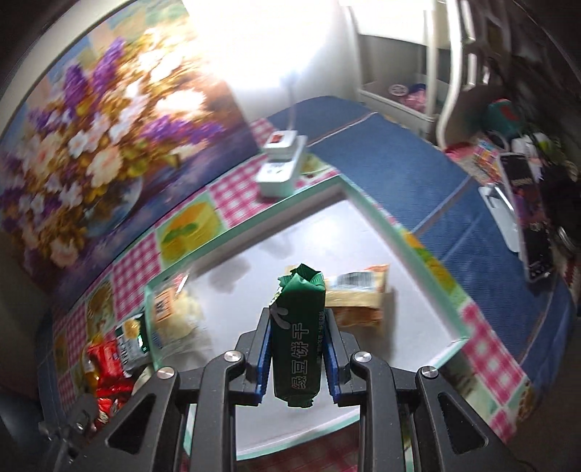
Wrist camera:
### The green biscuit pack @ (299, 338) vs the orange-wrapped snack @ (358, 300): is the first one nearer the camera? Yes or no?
yes

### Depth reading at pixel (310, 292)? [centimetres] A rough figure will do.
9 cm

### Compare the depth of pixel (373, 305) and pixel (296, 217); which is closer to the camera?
pixel (373, 305)

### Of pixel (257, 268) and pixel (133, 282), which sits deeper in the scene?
pixel (133, 282)

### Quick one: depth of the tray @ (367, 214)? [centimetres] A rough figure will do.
25 cm

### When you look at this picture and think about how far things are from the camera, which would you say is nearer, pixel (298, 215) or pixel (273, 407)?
pixel (273, 407)

